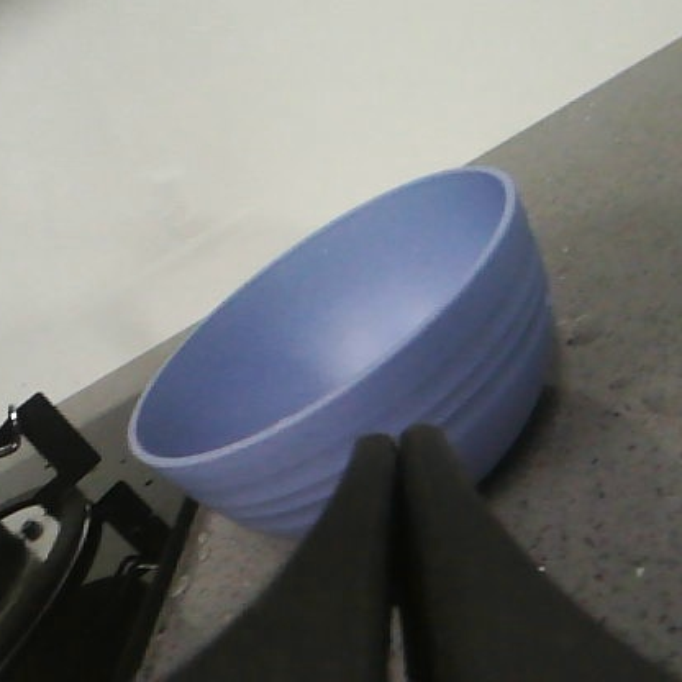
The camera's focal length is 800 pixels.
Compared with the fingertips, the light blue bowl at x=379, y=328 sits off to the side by 0.007 m to the left.
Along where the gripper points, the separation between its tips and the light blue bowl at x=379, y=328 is 0.206 m.
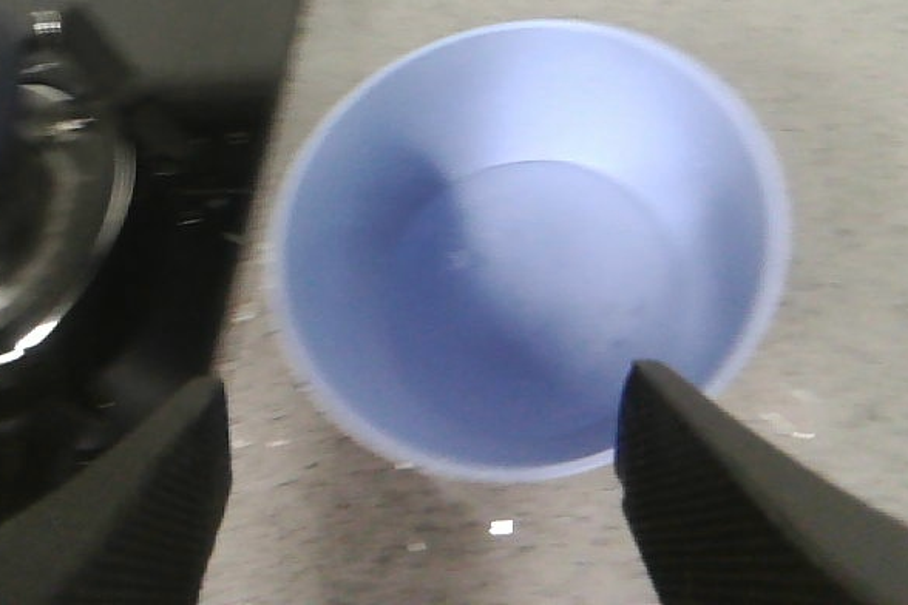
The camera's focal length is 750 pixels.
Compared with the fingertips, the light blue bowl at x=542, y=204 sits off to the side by 0.045 m to the right.
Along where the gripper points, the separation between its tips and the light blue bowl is 0.171 m.
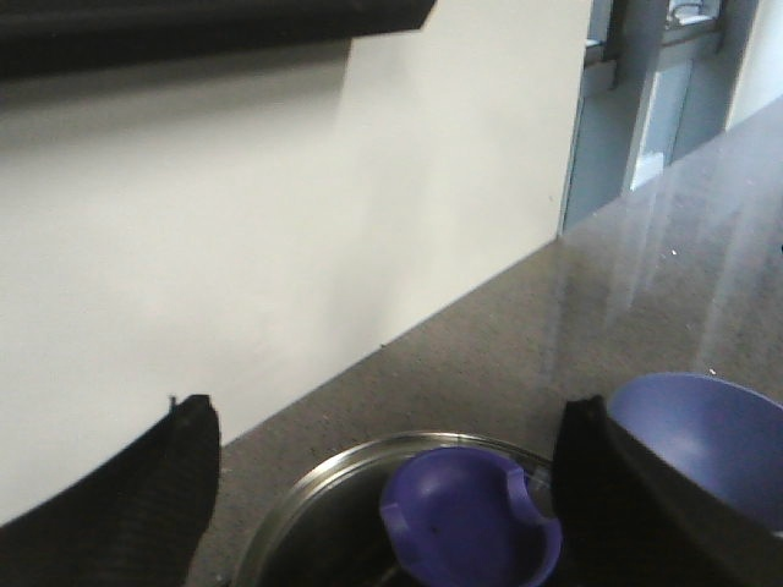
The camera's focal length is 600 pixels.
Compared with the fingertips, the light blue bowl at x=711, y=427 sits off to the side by 0.246 m to the right.
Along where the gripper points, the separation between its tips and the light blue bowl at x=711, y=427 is 0.289 m.
